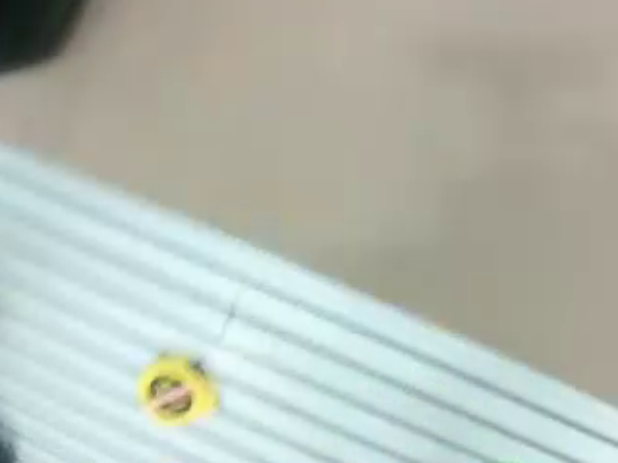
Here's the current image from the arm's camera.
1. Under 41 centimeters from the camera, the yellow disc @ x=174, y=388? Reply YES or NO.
NO
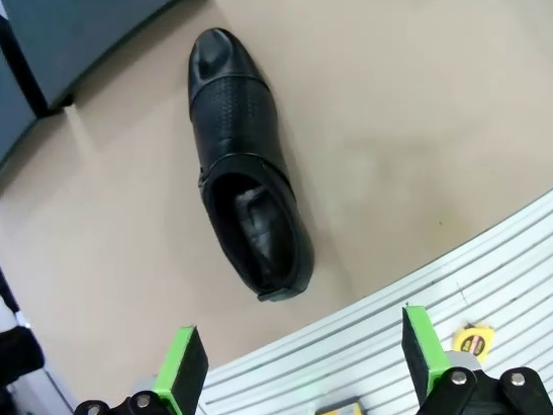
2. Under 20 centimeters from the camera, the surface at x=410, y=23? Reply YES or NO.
NO
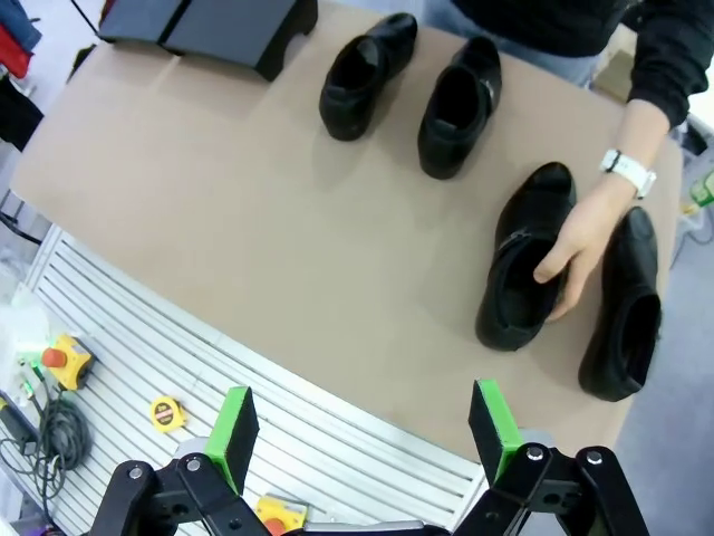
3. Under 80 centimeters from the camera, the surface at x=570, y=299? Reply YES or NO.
YES
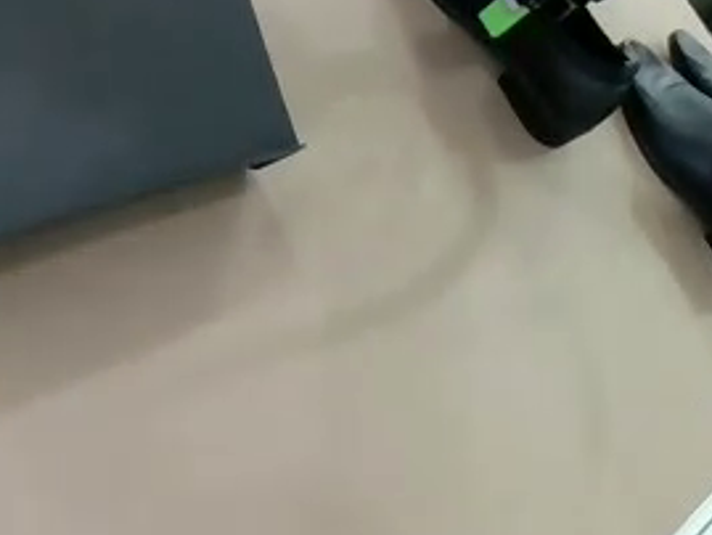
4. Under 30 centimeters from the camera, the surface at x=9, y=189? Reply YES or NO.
NO
